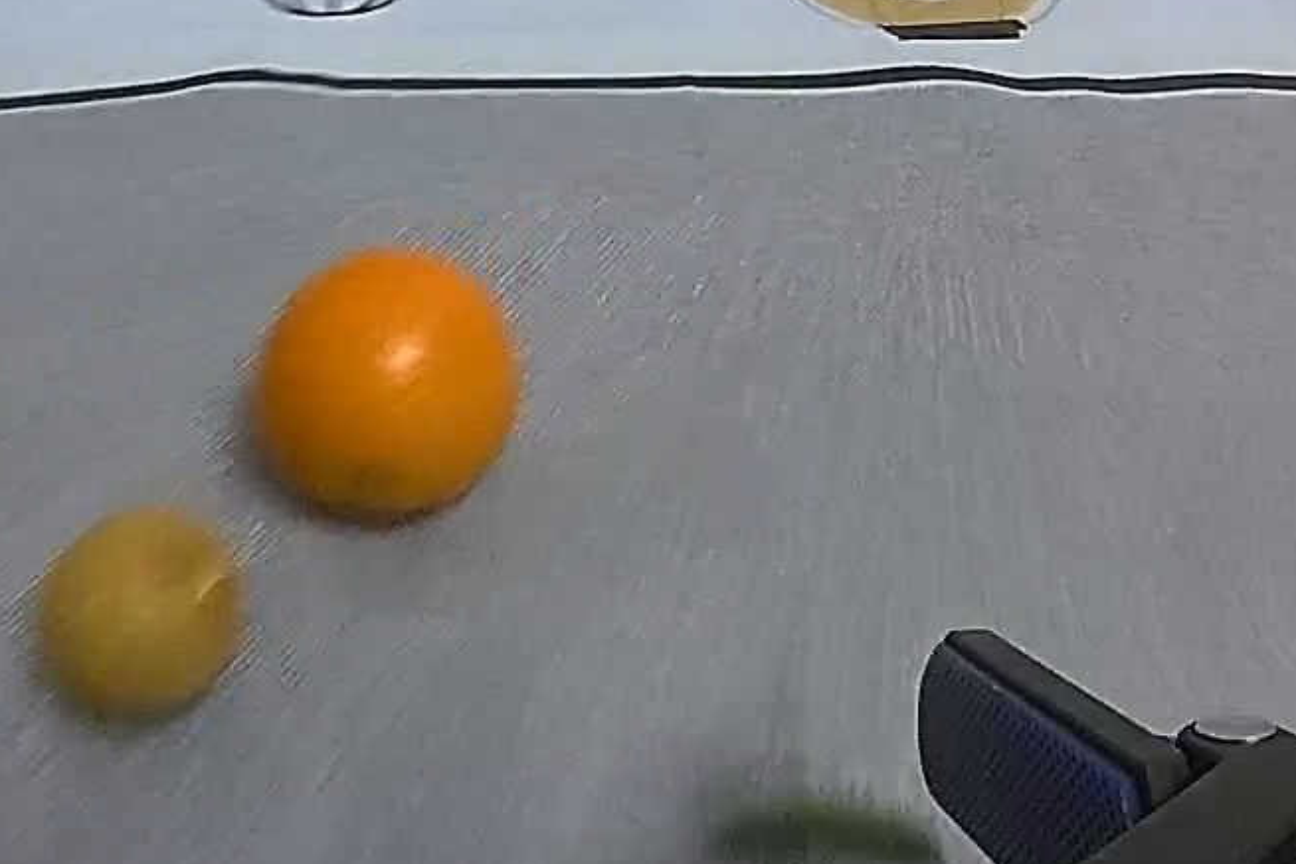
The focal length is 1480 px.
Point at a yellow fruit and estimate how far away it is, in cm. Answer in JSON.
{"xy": [139, 613], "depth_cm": 18.5}
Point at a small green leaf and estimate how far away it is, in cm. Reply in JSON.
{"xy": [824, 839], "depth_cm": 17.4}
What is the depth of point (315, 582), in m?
0.209
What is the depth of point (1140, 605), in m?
0.198
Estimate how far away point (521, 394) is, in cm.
23.6
